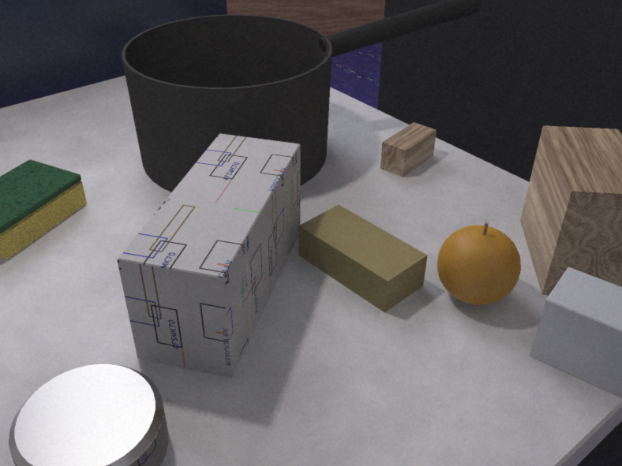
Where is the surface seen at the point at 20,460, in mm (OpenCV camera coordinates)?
(-156, 122, 349)

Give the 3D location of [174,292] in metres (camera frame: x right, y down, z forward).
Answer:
(-0.085, 0.037, 0.407)

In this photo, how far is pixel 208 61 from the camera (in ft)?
2.394

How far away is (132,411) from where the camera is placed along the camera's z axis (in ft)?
1.227

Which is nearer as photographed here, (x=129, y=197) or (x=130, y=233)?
(x=130, y=233)

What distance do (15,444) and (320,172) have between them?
0.394 meters

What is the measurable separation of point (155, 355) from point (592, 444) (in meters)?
0.293

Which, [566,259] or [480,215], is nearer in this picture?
[566,259]

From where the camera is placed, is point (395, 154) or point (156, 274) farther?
point (395, 154)

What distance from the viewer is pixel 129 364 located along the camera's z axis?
450mm

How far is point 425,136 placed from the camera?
663mm

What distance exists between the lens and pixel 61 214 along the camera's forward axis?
58.3 cm

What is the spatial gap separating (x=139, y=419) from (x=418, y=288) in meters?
0.243

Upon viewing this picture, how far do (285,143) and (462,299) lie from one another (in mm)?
184

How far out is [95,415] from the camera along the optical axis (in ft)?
1.220

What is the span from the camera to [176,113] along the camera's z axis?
569 millimetres

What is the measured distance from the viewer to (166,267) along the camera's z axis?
0.396 m
